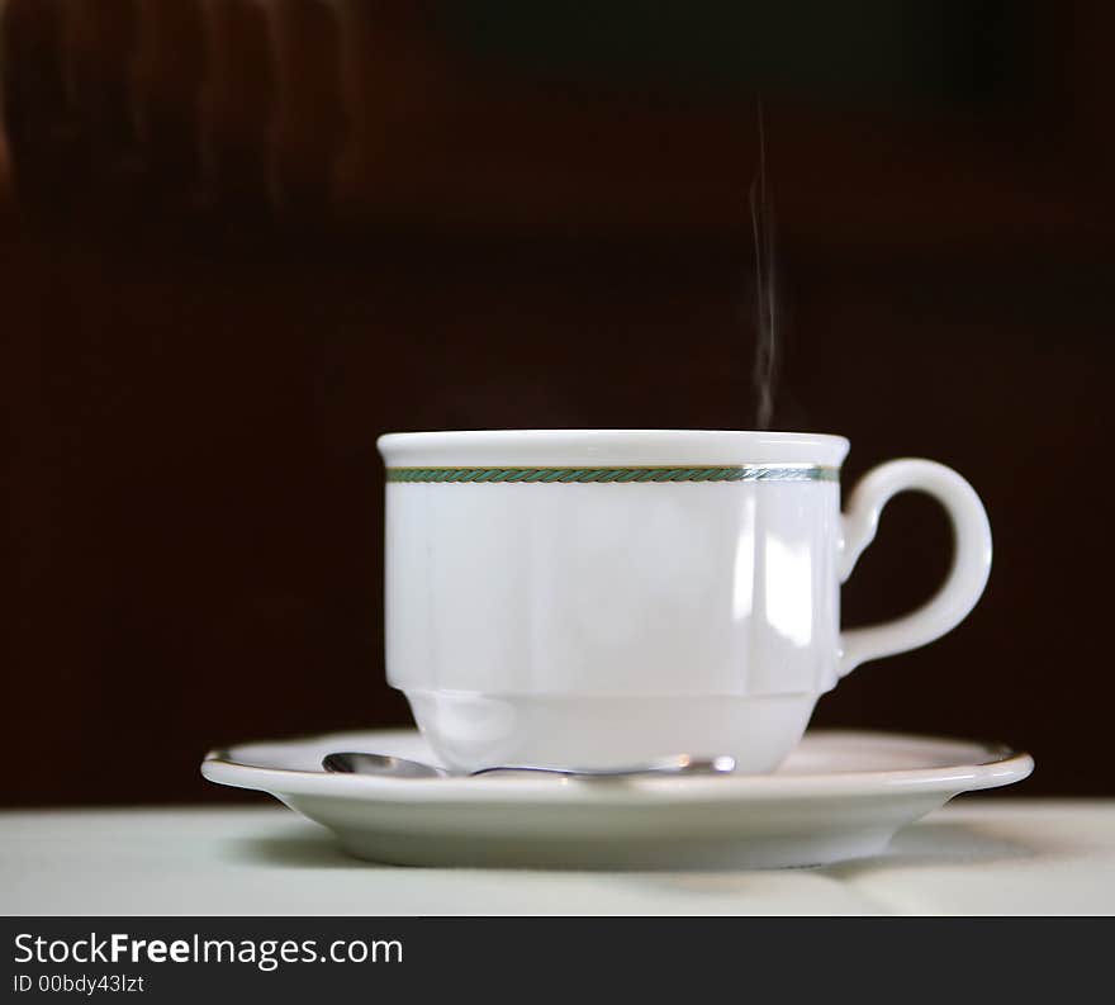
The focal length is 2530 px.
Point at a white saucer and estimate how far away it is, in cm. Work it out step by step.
Location: (626, 812)
Endpoints: (214, 781), (1032, 768)
Apparent size = √((1032 − 214)² + (781 − 768)²) = 818 px
True size ≈ 14.3 cm
Depth = focal length × true size / apparent size = 2530 × 14.3 / 818 = 44.2 cm
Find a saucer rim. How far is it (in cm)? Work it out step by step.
Location: (631, 791)
Endpoints: (207, 778), (1030, 772)
Apparent size = √((1030 − 207)² + (778 − 772)²) = 823 px
True size ≈ 14.2 cm
Depth = focal length × true size / apparent size = 2530 × 14.2 / 823 = 43.7 cm
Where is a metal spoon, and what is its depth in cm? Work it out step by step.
Location: (432, 771)
Endpoints: (322, 763), (732, 767)
Apparent size = √((732 − 322)² + (767 − 763)²) = 410 px
True size ≈ 7.5 cm
Depth = focal length × true size / apparent size = 2530 × 7.5 / 410 = 46.3 cm
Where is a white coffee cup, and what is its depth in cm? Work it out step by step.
Location: (637, 587)
Endpoints: (389, 607), (987, 567)
Apparent size = √((987 − 389)² + (607 − 567)²) = 599 px
True size ≈ 11.0 cm
Depth = focal length × true size / apparent size = 2530 × 11.0 / 599 = 46.5 cm
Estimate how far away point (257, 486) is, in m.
0.596
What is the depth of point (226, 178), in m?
0.587
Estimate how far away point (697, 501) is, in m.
0.462
